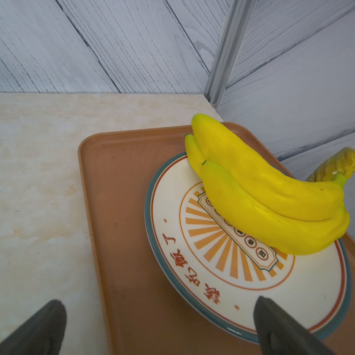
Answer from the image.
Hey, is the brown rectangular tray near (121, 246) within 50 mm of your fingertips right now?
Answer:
No
